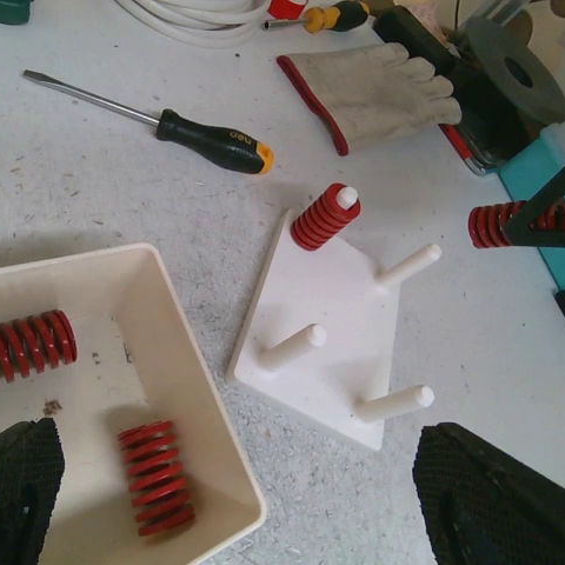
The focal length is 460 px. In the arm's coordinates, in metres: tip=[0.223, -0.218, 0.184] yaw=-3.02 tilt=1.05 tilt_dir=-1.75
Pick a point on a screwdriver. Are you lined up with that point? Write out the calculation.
Screwdriver: pixel (208, 132)
Going straight down, the gripper lands at: (88, 511)
Error right in the picture ≈ 0.043 m
Error up in the picture ≈ 0.271 m
Picture right, in the arm's axes = (cos(yaw), sin(yaw)) = (cos(-3.02), sin(-3.02)) = (-0.993, -0.121)
Picture up, in the arm's axes = (-sin(yaw), cos(yaw)) = (0.121, -0.993)
Move = error right × picture right + error up × picture up = 0.043 × (-0.993, -0.121) + 0.271 × (0.121, -0.993) = (-0.010, -0.274) m
New position = tip + move = (0.223, -0.218) + (-0.010, -0.274) = (0.213, -0.492) m
Distance to move = √((-0.010)² + (-0.274)²) = 0.274 m
Lined up (within 0.02 m)? 0.274 ≥ 0.02, so no
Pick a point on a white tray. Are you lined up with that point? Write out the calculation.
White tray: pixel (37, 267)
Going straight down, the gripper lands at: (88, 511)
Error right in the picture ≈ -0.051 m
Error up in the picture ≈ 0.095 m
Picture right, in the arm's axes = (cos(yaw), sin(yaw)) = (cos(-3.02), sin(-3.02)) = (-0.993, -0.121)
Picture up, in the arm's axes = (-sin(yaw), cos(yaw)) = (0.121, -0.993)
Move = error right × picture right + error up × picture up = -0.051 × (-0.993, -0.121) + 0.095 × (0.121, -0.993) = (0.062, -0.088) m
New position = tip + move = (0.223, -0.218) + (0.062, -0.088) = (0.285, -0.306) m
Distance to move = √(0.062² + (-0.088)²) = 0.108 m
Lined up (within 0.02 m)? 0.108 ≥ 0.02, so no
